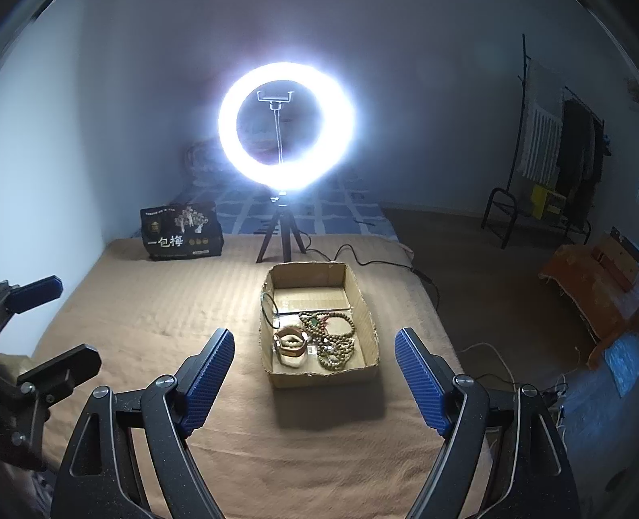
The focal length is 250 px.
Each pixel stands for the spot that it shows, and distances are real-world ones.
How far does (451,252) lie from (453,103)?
112.7 centimetres

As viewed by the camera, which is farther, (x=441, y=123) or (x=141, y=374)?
(x=441, y=123)

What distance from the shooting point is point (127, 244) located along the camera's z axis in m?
0.656

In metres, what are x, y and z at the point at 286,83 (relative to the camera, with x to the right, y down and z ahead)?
(-0.060, -0.329, 0.375)

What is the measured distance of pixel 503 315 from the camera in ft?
2.998

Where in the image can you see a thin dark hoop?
(268,304)

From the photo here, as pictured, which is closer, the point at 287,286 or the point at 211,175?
the point at 287,286

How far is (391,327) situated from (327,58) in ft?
5.425

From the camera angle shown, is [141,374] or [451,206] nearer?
[141,374]

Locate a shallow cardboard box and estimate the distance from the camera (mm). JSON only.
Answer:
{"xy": [364, 312], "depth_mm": 420}

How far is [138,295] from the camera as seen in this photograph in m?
0.485

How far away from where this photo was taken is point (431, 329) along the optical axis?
1.494 ft

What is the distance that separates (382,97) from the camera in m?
1.395

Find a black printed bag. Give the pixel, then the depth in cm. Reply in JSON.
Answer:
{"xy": [180, 232], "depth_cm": 59.2}

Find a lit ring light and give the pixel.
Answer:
(286, 125)

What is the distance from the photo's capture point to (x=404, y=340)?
0.105 meters

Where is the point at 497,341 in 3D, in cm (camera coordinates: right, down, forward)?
(74.3, 33.4, 79.4)

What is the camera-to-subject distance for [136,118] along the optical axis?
0.670 m

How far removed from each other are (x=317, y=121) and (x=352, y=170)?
1.223m

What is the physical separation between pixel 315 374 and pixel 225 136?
1.549 ft

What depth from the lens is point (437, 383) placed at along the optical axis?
0.073m

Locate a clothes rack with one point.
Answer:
(561,149)
